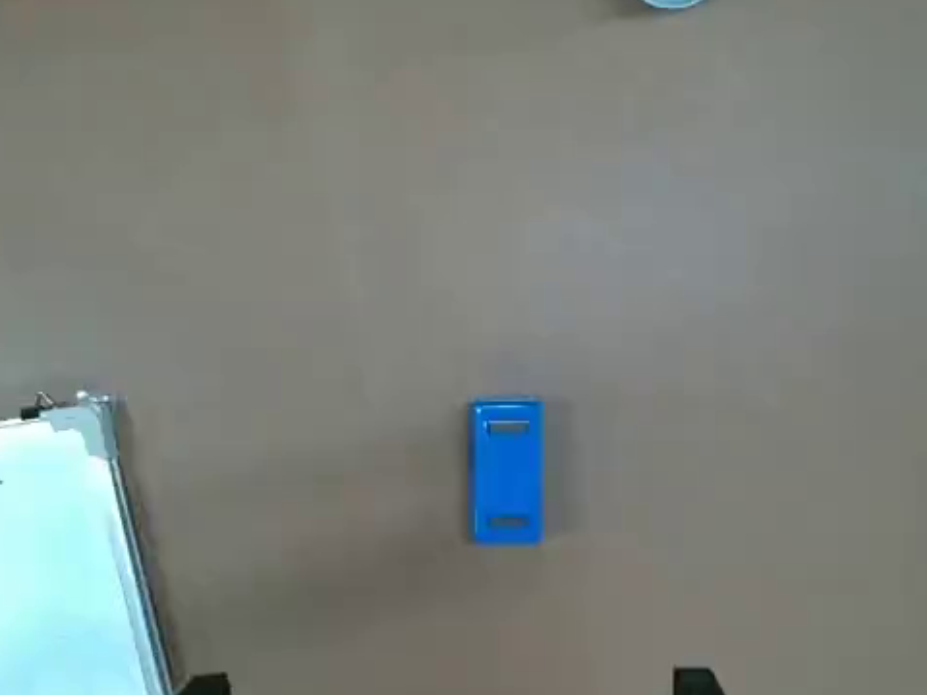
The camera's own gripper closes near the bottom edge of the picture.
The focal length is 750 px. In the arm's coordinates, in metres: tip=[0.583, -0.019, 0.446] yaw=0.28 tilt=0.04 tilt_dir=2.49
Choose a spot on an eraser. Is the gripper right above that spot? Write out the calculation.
Eraser: pixel (503, 470)
Spot straight below the gripper: (505, 441)
Offset right in the picture ≈ -0.002 m
Offset up in the picture ≈ -0.022 m
Picture right, in the arm's axes = (cos(yaw), sin(yaw)) = (cos(0.28), sin(0.28)) = (0.961, 0.276)
Picture up, in the arm's axes = (-sin(yaw), cos(yaw)) = (-0.276, 0.961)
Move = offset right * picture right + offset up * picture up = -0.002 * (0.961, 0.276) + (-0.022) * (-0.276, 0.961) = (0.004, -0.022) m
Goal = tip + move = (0.583, -0.019) + (0.004, -0.022) = (0.587, -0.041) m
Length of the move = sqrt(0.004^2 + (-0.022)^2) = 0.022 m
Lined up (within 0.02 m)? 0.022 >= 0.02, so no
